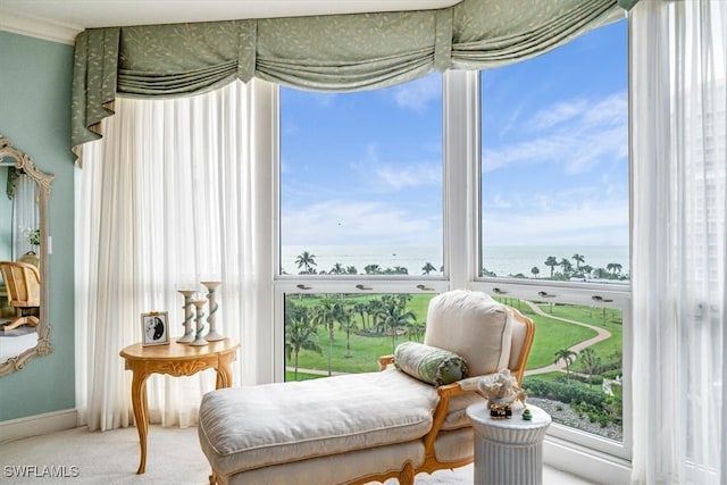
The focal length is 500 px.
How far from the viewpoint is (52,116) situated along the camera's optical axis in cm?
325

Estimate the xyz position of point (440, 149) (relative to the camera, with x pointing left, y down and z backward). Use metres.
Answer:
(-0.49, -0.60, -3.20)

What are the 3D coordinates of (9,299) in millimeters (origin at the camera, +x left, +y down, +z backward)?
(2165, 348, -3055)

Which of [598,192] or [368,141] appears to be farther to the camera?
[368,141]

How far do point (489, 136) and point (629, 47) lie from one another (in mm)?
887

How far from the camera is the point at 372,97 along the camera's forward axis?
330 centimetres

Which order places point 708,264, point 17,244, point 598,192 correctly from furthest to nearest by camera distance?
1. point 17,244
2. point 598,192
3. point 708,264

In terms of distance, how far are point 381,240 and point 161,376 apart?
1.71 metres

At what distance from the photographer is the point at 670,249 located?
2.09m

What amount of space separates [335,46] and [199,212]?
1.38 metres

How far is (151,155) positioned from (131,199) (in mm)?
323

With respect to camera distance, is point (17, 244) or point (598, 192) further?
point (17, 244)

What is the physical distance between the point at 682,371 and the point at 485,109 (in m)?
1.79

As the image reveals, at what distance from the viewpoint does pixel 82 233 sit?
11.0ft

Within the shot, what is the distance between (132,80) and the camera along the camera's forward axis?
128 inches

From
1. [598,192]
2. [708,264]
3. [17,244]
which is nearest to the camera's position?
[708,264]

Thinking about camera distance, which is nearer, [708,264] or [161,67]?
[708,264]

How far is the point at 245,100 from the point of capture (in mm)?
3326

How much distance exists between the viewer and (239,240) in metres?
3.29

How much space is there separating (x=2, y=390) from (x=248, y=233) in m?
1.77

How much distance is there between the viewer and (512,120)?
2.95 meters

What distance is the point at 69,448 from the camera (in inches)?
116

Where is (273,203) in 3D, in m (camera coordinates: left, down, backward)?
(0.61, -0.26, -3.36)
